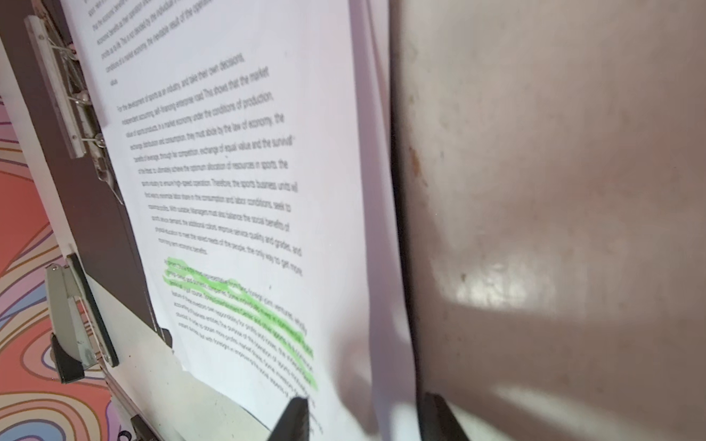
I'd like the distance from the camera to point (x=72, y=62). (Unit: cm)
20.6 centimetres
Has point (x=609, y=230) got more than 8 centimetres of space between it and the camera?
No
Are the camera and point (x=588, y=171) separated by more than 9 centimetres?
No
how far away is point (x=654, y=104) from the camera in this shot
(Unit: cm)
5.2 centimetres
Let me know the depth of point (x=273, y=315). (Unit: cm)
14.4 centimetres
